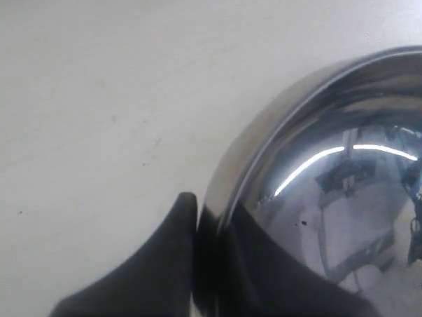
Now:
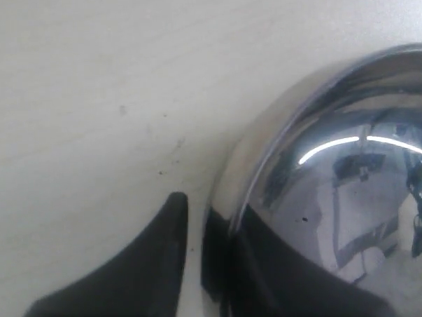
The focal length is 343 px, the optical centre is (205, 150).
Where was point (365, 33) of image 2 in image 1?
[299, 56]
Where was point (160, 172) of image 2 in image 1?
[143, 165]
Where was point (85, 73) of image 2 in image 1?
[85, 94]
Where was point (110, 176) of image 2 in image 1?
[105, 168]
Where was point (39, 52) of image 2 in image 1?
[52, 81]
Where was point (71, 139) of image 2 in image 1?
[76, 142]
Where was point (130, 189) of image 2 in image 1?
[120, 177]
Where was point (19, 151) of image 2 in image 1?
[39, 151]
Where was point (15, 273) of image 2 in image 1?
[38, 240]
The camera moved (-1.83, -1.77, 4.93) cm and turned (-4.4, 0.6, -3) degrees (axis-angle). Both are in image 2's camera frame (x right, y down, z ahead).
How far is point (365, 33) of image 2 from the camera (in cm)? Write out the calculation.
Same point in image 1: (299, 56)
Lens distortion: small
Without the rotation = (299, 56) rotated by (4.4, -0.6, 3) degrees = (303, 32)
Shift in x = 303 - 365 = -62 px
Pixels from centre = 303 - 205 = 98 px
Depth = (focal length · move right - pixels from centre · move ahead) / shift = (343 · (-1.83) - 98 · 4.93) / (-62) = (-627.69 - 483.14) / (-62) = -1110.83 / (-62) = 17.9 cm
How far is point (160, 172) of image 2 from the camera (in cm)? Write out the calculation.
Same point in image 1: (143, 165)
Lens distortion: small
Without the rotation = (143, 165) rotated by (4.4, -0.6, 3) degrees = (139, 135)
Shift in y = 135 - 172 = -37 px
Pixels from centre = 135 - 150 = -15 px
Depth = (focal length · move down - pixels from centre · move ahead) / shift = (343 · (-1.77) - (-15) · 4.93) / (-37) = (-607.11 - (-73.95)) / (-37) = -533.16 / (-37) = 14.4 cm
